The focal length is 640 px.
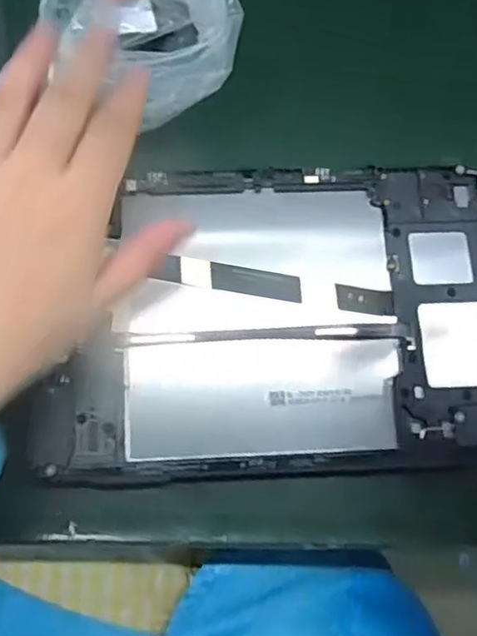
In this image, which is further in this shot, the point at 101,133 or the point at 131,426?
the point at 131,426

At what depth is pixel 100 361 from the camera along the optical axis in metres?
0.311

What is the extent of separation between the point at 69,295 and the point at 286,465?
145 mm

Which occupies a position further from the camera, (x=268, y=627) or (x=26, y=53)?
(x=268, y=627)

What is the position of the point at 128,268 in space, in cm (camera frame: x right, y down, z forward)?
(-4.4, -2.0, 25.1)

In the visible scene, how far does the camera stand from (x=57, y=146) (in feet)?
0.763

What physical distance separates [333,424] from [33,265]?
0.555 ft

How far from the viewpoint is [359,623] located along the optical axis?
45.1cm

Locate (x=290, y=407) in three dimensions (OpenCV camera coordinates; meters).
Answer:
(0.024, 0.042, 0.321)

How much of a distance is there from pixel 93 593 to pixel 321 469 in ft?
0.672

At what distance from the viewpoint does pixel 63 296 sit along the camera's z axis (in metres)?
0.228

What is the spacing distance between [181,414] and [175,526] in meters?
0.067

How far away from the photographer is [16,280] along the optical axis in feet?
0.711

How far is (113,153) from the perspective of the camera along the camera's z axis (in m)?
0.243

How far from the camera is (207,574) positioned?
0.451 m

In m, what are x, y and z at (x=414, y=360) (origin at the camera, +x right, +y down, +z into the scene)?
(0.087, 0.020, 0.334)

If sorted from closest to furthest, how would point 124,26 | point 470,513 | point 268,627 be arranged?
point 124,26, point 470,513, point 268,627

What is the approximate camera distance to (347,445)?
0.321m

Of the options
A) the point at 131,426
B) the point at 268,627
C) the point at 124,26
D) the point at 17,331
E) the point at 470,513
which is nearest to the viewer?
the point at 17,331

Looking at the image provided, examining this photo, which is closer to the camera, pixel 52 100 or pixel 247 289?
pixel 52 100

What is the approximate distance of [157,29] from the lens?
362 mm
